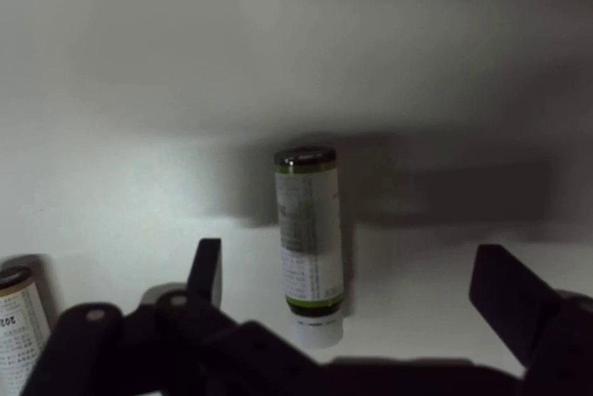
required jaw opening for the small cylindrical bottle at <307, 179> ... 2 centimeters
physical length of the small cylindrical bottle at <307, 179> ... 8 centimeters
